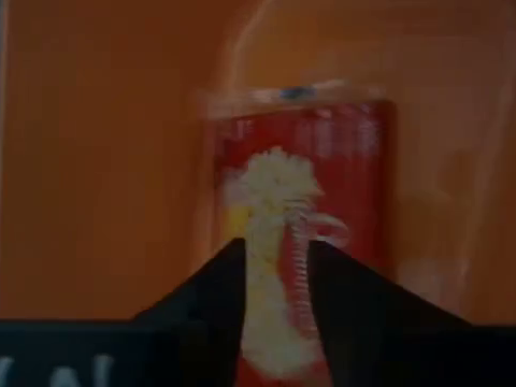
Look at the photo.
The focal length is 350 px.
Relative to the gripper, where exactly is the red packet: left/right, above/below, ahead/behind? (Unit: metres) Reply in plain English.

The fingertips need to go 0.011 meters to the right, 0.014 meters up and 0.049 meters forward.

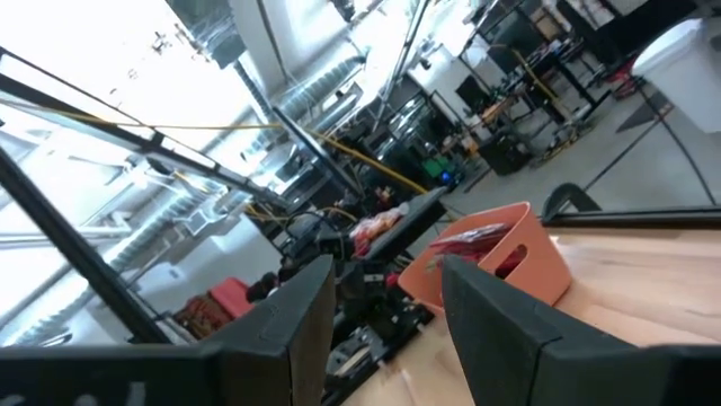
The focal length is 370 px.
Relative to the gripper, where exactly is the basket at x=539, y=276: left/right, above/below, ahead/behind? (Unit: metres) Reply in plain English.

The fingertips need to go 0.226 meters to the right, 0.198 meters down and 0.315 meters forward.

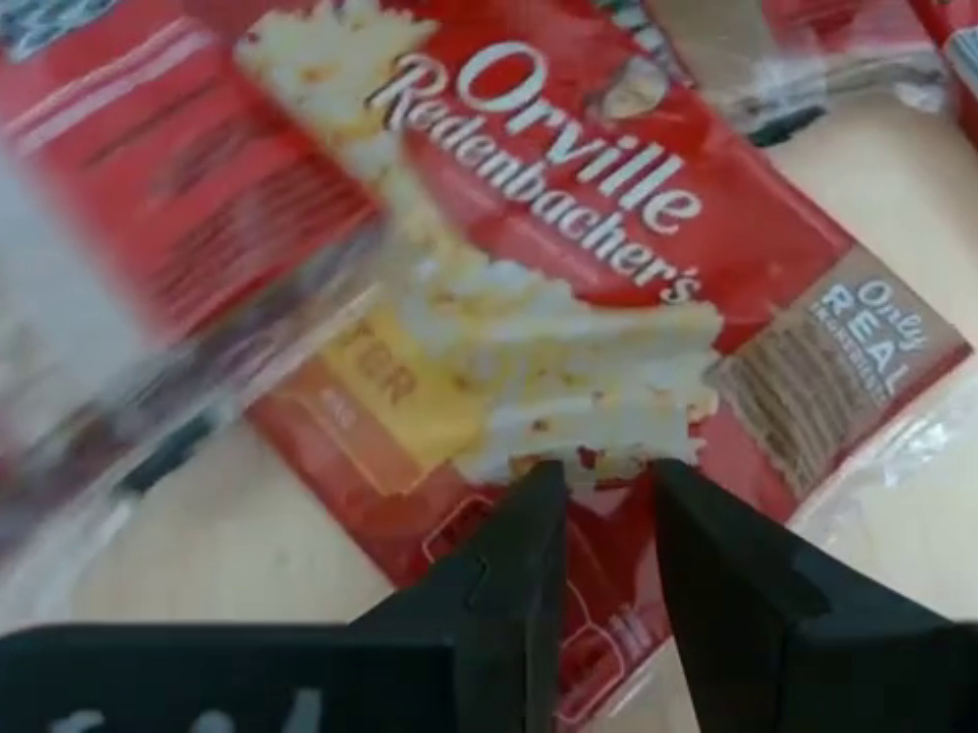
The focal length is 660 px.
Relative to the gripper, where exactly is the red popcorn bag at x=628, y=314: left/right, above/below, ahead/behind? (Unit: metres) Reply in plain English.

The fingertips need to go 0.004 meters to the right, 0.023 meters up and 0.022 meters forward.

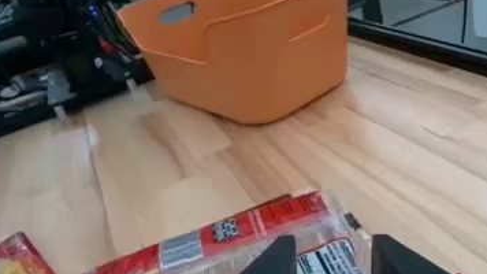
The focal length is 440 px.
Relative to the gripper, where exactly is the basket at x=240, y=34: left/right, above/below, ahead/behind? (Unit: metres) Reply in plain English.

The fingertips need to go 0.063 meters to the left, 0.033 meters up and 0.340 meters forward.

